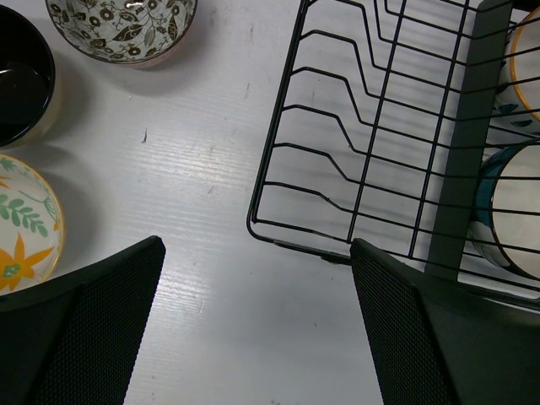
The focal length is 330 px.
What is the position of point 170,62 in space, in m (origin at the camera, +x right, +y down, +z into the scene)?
(-0.094, -0.136, 0.313)

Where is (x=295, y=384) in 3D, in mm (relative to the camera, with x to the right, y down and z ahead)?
(26, 174, 318)

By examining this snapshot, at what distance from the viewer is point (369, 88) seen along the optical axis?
1.071ft

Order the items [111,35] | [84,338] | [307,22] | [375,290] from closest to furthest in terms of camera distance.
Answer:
[84,338]
[375,290]
[111,35]
[307,22]

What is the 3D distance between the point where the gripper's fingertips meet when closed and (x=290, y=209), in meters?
0.173

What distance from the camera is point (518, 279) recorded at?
13.14 inches

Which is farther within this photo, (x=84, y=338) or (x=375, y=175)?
(x=375, y=175)

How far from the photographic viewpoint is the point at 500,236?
248 millimetres

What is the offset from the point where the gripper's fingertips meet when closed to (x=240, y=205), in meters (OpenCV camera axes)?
(-0.022, -0.017, 0.167)

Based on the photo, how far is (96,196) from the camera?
307 mm

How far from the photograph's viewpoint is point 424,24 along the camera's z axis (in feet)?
1.079

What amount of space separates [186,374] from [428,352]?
0.290 meters

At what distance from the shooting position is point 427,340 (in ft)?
0.252

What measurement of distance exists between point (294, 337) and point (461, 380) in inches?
10.62

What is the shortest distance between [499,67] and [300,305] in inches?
10.76

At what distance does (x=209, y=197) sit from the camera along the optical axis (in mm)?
314

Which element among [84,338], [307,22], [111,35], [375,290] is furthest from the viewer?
[307,22]

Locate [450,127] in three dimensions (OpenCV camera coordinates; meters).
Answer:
(0.183, -0.078, 0.331)

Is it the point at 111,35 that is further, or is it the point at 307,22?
the point at 307,22

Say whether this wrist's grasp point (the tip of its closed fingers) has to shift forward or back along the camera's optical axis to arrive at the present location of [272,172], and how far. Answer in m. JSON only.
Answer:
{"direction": "forward", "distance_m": 0.170}

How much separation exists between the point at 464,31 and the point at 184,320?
399mm

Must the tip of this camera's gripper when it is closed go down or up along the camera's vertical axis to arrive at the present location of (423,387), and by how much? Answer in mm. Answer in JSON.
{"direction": "down", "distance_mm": 27}

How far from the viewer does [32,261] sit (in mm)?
289

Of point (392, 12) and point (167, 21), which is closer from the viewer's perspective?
point (167, 21)

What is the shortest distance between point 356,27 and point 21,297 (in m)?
0.350

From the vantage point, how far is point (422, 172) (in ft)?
1.081
